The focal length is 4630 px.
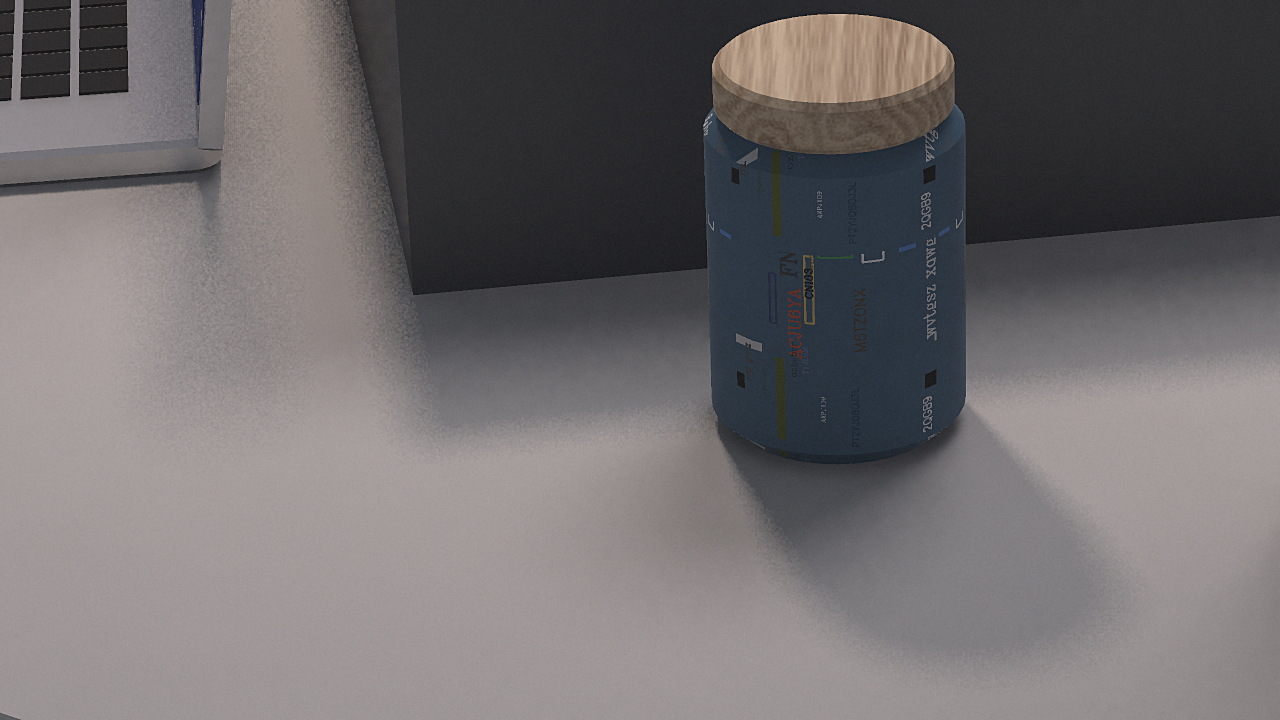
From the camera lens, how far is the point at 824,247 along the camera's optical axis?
1248 mm

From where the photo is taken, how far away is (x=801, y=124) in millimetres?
1236

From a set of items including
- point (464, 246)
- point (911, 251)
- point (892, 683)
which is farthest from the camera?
point (464, 246)

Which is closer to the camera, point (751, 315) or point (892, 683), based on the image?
point (892, 683)

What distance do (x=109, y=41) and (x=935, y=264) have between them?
389 millimetres

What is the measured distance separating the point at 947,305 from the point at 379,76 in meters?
0.26

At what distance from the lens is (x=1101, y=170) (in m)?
1.40

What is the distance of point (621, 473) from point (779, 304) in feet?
0.22

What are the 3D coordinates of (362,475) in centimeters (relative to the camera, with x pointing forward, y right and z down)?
(128.8, -7.7, 3.2)

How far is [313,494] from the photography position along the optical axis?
1.28 m

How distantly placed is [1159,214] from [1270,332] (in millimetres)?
79

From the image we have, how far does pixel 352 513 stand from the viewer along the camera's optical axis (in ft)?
4.16

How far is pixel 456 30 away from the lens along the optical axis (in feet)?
4.44

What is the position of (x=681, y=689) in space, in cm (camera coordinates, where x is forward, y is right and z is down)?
(117.8, 1.1, 8.4)

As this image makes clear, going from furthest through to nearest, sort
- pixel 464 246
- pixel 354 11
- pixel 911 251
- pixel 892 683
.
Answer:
pixel 354 11 > pixel 464 246 > pixel 911 251 > pixel 892 683

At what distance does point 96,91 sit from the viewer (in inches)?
59.24

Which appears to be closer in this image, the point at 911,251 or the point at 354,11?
the point at 911,251

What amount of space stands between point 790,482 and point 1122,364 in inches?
4.63

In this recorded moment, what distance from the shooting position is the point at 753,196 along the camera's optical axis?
125.0 cm

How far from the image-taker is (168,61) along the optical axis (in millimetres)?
1528

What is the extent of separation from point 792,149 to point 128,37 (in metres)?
0.38

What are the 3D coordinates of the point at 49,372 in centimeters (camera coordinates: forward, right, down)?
(135.2, -17.3, 0.4)
